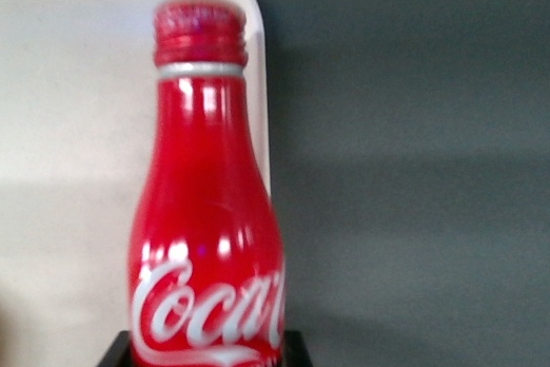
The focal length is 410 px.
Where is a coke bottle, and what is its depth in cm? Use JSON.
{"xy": [205, 242], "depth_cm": 10.4}
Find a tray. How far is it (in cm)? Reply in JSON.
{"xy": [14, 116], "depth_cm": 16.7}
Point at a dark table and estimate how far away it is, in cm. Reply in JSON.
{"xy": [416, 169], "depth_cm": 16.5}
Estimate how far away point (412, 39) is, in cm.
15.8
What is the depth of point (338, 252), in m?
0.171
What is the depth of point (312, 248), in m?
0.171
